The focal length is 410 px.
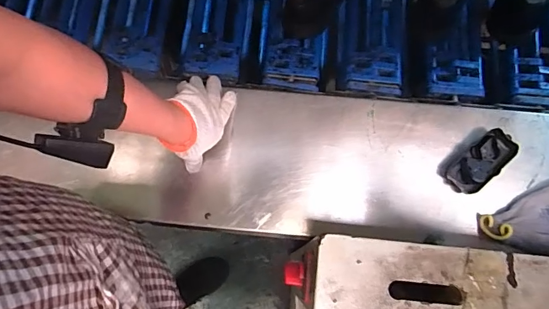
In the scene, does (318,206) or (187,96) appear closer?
(187,96)

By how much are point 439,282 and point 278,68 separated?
423 mm

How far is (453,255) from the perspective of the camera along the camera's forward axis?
446 millimetres

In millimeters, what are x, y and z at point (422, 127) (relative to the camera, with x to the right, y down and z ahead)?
(233, -42, 647)

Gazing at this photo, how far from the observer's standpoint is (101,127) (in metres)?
0.411

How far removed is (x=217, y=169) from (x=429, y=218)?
0.328 m

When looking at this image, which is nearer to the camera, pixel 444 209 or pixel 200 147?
pixel 200 147

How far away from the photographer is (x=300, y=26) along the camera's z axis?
2.313ft

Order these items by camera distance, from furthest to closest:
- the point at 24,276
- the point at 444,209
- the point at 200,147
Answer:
the point at 444,209 → the point at 200,147 → the point at 24,276

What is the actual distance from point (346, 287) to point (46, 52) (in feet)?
1.191

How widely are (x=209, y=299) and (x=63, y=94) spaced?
1.020m

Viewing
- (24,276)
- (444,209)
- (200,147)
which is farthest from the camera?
(444,209)

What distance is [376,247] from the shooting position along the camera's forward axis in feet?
1.485

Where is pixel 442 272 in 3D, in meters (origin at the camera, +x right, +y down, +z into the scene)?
(0.182, 0.127, 0.442)

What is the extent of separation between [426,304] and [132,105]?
373 mm

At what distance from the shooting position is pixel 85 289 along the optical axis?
344 millimetres

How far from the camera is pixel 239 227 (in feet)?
2.015

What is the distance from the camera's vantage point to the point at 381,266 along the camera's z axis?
447 millimetres

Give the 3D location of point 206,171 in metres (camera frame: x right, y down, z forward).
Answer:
(-0.106, 0.026, 0.639)

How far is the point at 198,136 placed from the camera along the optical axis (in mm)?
524

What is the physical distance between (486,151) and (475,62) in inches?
6.92

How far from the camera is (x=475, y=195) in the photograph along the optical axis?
61.7cm

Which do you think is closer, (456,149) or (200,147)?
(200,147)
